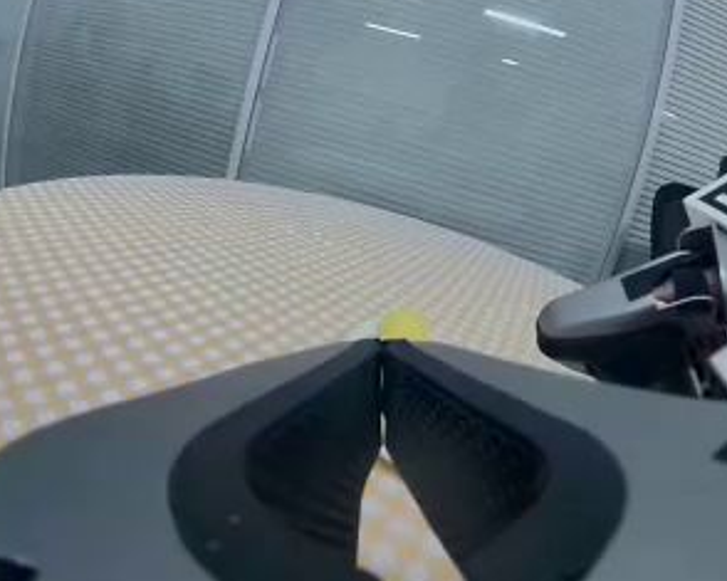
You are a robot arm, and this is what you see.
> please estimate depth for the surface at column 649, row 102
About 754 mm
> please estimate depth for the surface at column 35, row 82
About 964 mm
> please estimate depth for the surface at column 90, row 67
About 915 mm
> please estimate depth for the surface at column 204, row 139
About 958 mm
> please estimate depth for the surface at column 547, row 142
About 838 mm
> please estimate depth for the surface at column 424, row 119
About 859 mm
